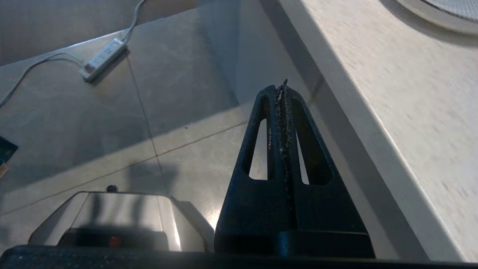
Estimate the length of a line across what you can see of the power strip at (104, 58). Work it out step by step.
True size ≈ 20.0 cm
Opposite edges: (83, 78), (123, 42)
Apparent size = √((123 − 83)² + (78 − 42)²) = 54 px
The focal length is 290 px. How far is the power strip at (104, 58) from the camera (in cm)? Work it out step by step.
Depth = focal length × true size / apparent size = 290 × 20.0 / 54 = 107.4 cm
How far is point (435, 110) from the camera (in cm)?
21.8
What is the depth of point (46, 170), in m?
0.95
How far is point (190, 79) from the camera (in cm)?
112.7
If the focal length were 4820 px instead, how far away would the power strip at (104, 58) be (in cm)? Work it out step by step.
Depth = focal length × true size / apparent size = 4820 × 20.0 / 54 = 1785.2 cm
